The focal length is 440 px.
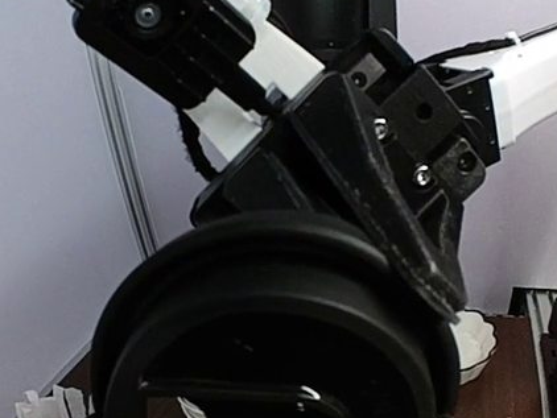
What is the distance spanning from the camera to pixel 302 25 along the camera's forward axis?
0.199 meters

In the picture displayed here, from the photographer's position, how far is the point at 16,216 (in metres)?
0.603

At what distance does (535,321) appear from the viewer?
607mm

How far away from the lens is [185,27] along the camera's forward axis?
0.394 feet

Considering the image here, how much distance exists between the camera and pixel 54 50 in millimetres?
663

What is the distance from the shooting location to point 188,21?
11.9cm

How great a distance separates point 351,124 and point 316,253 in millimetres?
42

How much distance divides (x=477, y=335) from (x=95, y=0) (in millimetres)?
622

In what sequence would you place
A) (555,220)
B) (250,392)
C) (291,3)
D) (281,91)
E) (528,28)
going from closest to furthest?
(250,392) < (281,91) < (291,3) < (528,28) < (555,220)

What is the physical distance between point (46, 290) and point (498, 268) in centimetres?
75.3

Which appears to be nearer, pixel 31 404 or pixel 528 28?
pixel 31 404

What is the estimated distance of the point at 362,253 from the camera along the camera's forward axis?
86mm

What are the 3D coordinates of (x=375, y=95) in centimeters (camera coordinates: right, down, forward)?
(3.5, -4.1, 15.4)

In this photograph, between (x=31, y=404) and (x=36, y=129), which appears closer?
(x=31, y=404)

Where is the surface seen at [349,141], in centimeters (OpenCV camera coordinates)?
(1.8, -1.7, 11.0)

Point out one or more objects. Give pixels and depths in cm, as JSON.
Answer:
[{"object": "black lid", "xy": [267, 398], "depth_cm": 7.9}]

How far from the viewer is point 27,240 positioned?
2.044ft

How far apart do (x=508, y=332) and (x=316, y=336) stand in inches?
25.32
